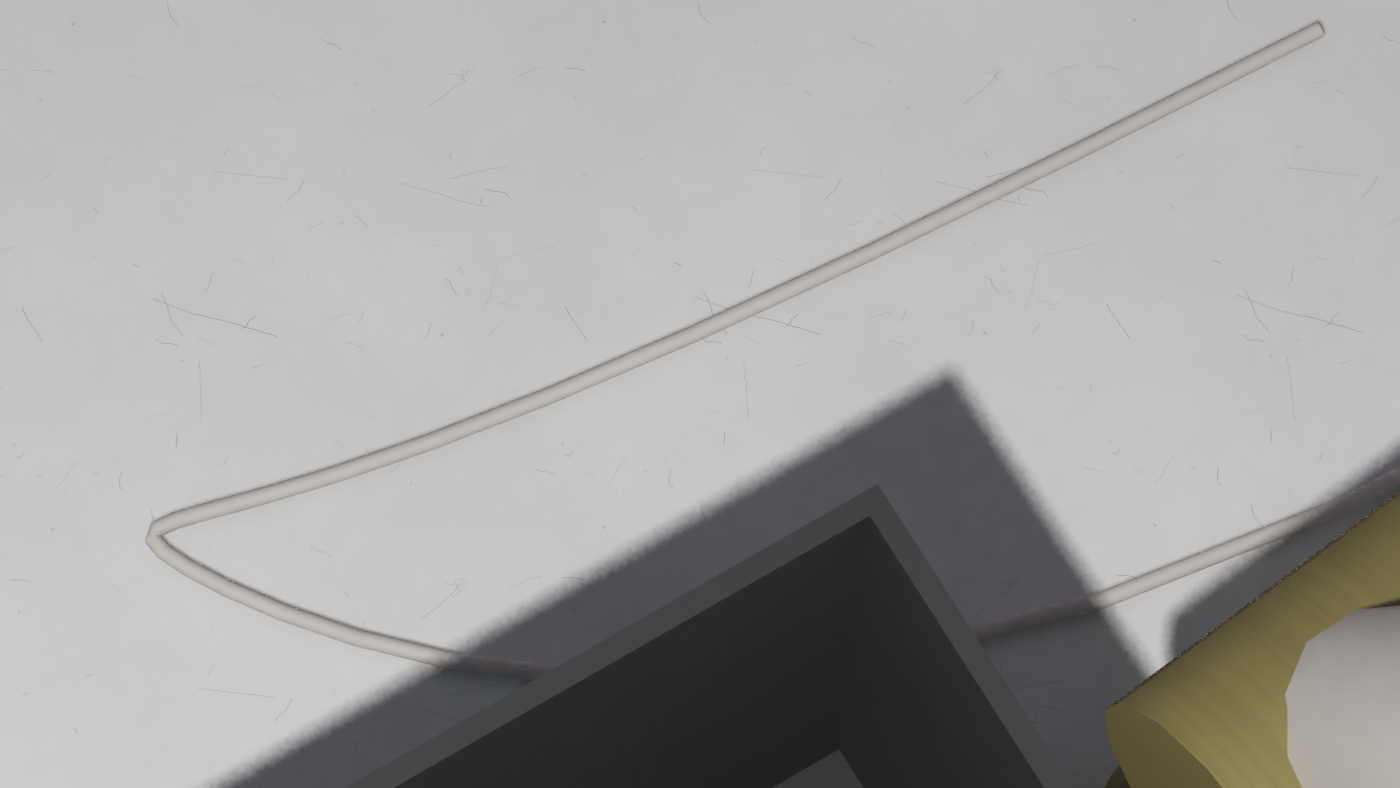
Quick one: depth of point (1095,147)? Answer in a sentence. The camera's distance to point (1095,147) comes out to 1.4m.
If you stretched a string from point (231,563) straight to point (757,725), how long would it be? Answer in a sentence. Going straight from point (231,563) to point (757,725) covers 0.2m.
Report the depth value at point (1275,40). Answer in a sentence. The camera sees point (1275,40) at a depth of 1.5m.
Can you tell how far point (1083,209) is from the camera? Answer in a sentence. Looking through the camera, point (1083,209) is about 1.4m away.
